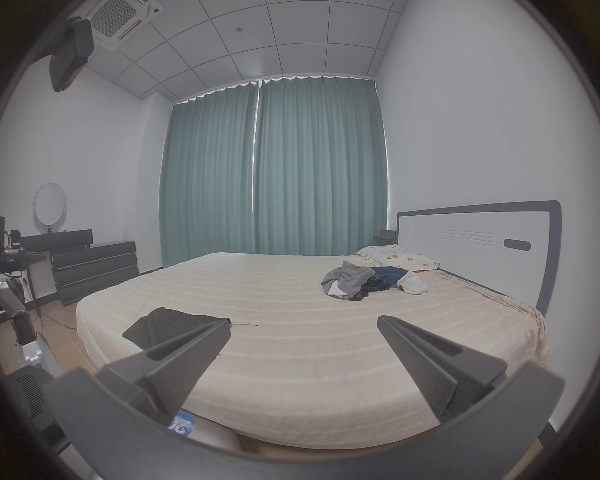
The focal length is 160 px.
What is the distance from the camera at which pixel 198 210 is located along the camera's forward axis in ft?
6.62

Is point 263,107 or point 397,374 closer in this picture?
point 397,374

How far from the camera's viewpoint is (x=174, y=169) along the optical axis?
2.00 meters

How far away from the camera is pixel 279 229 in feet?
6.47

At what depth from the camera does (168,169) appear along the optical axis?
2.01m

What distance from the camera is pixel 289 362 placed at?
1.099ft

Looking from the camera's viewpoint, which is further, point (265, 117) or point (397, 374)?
point (265, 117)

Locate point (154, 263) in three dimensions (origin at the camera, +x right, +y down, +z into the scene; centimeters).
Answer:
(-225.9, 36.3, 197.6)

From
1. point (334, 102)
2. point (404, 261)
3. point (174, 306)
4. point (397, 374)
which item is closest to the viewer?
point (397, 374)

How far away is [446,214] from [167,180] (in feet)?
11.08

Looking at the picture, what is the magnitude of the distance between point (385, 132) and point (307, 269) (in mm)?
1970

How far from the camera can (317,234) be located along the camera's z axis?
195.3cm

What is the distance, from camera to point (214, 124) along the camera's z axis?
1880 mm

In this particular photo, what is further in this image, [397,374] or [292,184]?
[292,184]

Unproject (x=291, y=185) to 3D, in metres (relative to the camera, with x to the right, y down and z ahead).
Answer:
(-0.104, -0.665, 1.904)

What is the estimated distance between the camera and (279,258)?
60.02 inches

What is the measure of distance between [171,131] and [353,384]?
353.9 cm

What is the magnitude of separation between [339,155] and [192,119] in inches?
92.75

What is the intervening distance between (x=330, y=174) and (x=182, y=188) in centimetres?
211.2

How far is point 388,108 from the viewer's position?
58.50 inches

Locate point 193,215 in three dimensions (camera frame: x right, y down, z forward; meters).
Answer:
(-1.497, -0.358, 2.032)

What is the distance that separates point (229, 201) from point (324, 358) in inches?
80.87

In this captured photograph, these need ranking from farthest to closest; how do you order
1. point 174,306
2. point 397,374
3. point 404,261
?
point 404,261
point 174,306
point 397,374
